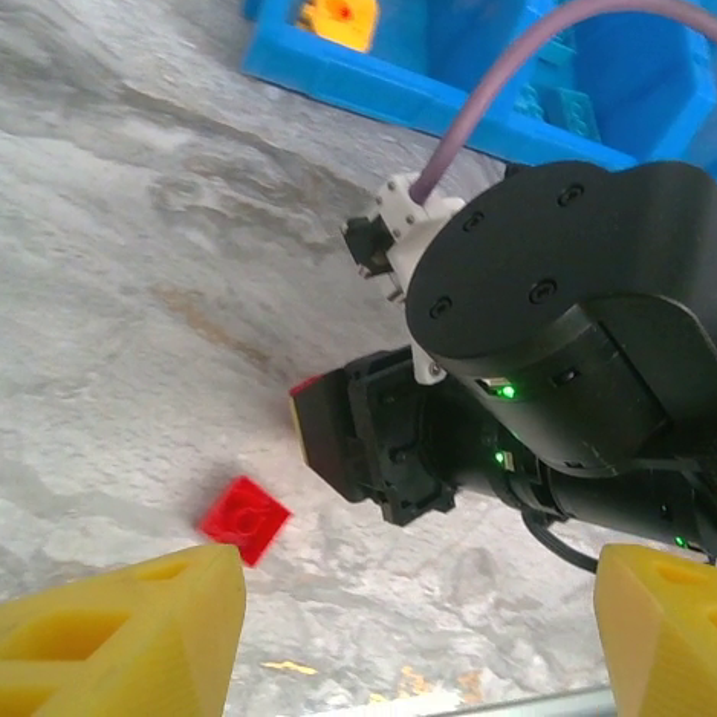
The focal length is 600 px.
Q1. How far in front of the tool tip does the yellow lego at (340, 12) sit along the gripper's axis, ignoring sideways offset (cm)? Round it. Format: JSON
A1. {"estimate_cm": 36}

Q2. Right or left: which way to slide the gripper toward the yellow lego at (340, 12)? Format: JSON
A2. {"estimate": "left"}

